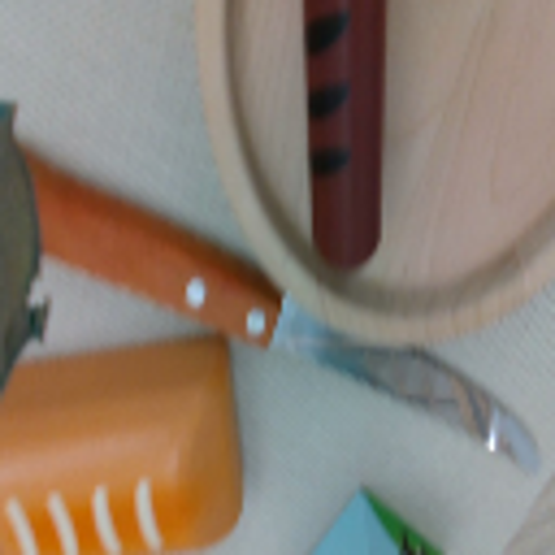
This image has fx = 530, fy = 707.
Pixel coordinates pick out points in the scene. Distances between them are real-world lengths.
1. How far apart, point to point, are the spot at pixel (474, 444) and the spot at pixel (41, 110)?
160mm
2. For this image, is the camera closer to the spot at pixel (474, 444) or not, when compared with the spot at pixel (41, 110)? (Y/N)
N
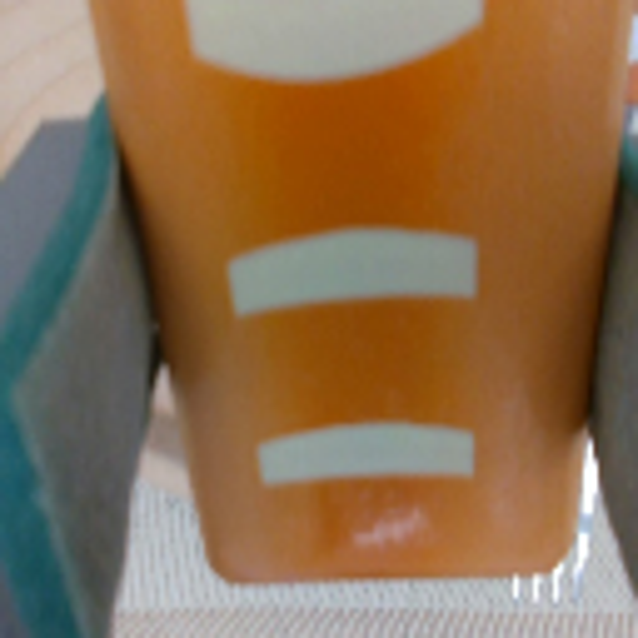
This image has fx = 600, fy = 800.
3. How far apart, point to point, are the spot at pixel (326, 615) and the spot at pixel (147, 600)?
58mm
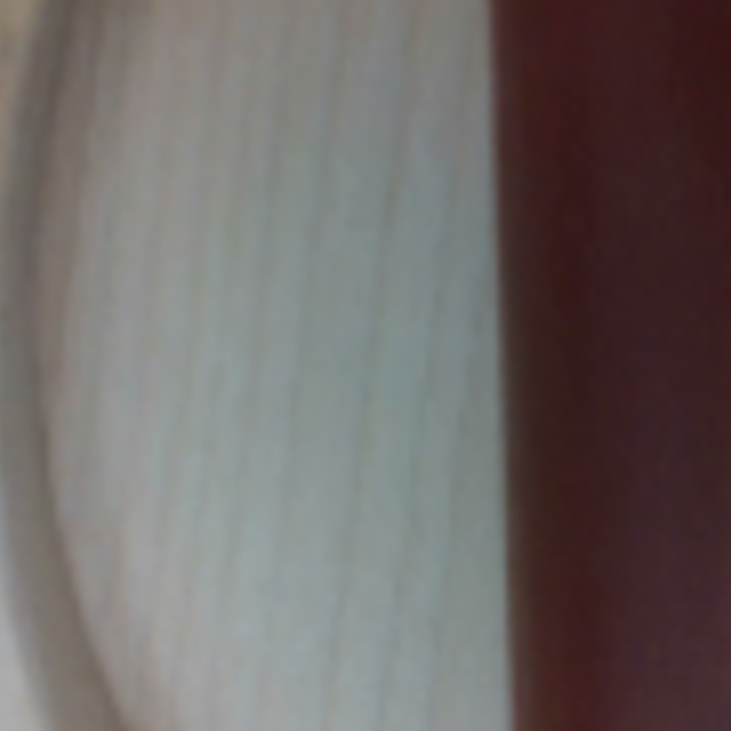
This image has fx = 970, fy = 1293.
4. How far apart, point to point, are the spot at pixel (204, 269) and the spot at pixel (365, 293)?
11mm
